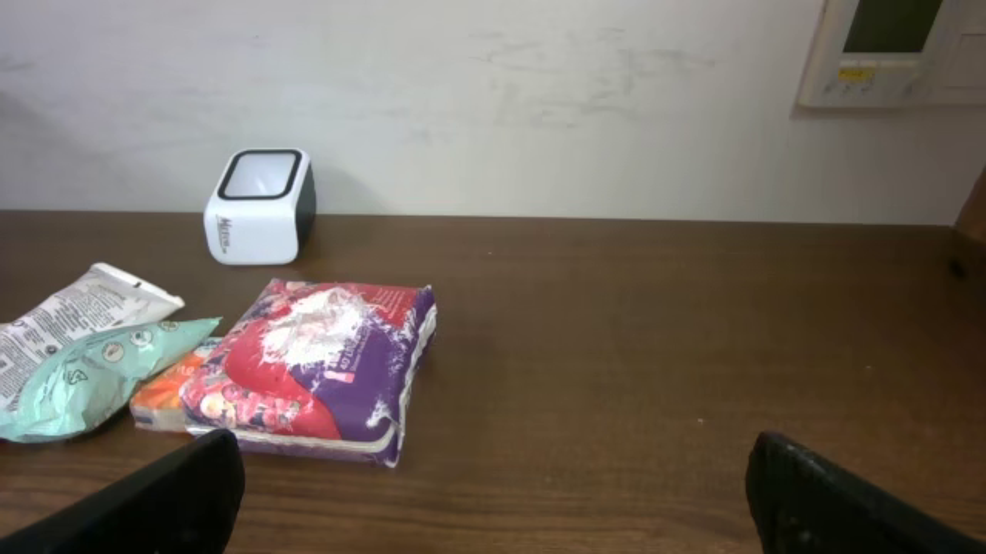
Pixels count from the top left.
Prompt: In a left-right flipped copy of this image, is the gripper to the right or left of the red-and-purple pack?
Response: Left.

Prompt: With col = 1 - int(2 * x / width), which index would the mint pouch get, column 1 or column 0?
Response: Column 1.

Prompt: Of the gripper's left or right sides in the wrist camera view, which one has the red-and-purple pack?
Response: Left.

